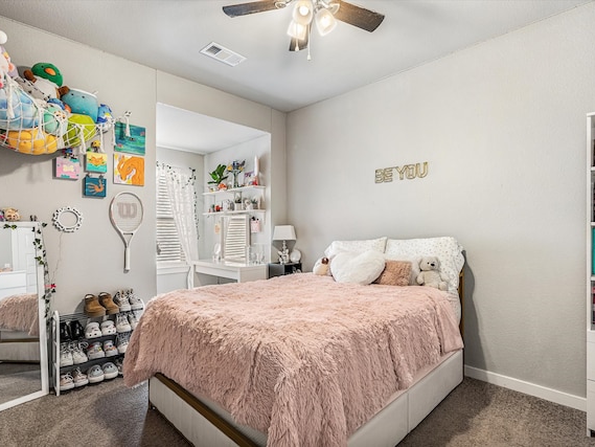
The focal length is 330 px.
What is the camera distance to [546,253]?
2.43 m

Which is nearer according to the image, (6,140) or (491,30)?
(6,140)

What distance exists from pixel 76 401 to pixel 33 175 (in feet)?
5.53

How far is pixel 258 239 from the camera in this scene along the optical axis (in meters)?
4.34

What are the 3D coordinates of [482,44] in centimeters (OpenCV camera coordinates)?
(149, -144, 272)

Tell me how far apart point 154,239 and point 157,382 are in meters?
1.48

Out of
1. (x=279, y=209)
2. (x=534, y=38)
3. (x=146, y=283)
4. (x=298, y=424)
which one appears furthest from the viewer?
(x=279, y=209)

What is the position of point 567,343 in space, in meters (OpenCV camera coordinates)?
(1.86, 0.83, 2.34)

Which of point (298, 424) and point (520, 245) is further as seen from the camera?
point (520, 245)

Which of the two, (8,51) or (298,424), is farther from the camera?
(8,51)

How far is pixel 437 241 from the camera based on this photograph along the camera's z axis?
9.00 ft

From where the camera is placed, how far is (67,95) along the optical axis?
98.3 inches

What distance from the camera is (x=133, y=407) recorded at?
2204 mm

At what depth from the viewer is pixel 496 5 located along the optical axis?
7.47ft

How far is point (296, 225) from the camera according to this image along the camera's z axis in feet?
13.9

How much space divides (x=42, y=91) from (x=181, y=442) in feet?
8.15

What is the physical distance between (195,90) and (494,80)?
9.04ft

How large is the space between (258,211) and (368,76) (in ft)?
6.60

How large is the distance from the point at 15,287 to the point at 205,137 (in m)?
2.76

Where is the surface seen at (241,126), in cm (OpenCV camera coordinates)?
(-67, -115, 393)

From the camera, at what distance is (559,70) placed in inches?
93.6

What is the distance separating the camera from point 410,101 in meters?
3.15

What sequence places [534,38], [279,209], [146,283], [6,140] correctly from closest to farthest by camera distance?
[6,140], [534,38], [146,283], [279,209]
